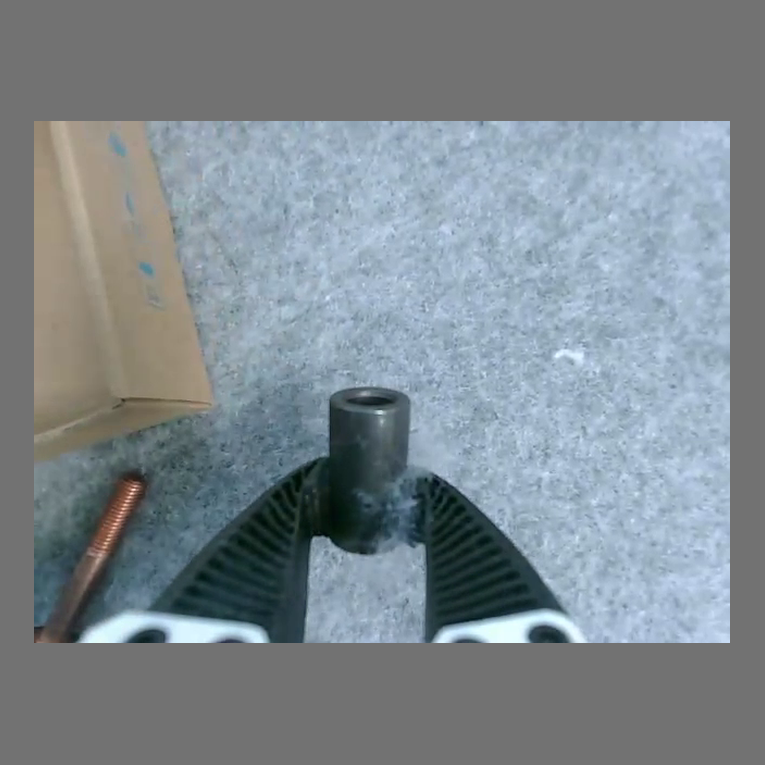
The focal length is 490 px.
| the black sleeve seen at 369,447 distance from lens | 11 centimetres |
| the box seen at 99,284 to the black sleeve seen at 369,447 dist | 9 centimetres |
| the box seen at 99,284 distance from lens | 14 centimetres |
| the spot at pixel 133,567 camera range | 18 centimetres |
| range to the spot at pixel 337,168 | 19 centimetres |
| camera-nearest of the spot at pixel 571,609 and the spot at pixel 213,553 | the spot at pixel 213,553 |
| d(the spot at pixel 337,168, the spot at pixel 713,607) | 20 centimetres |
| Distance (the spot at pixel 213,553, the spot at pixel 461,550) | 5 centimetres |
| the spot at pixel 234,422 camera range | 18 centimetres |
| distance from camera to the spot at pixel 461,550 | 10 centimetres |
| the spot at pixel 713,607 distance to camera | 16 centimetres |
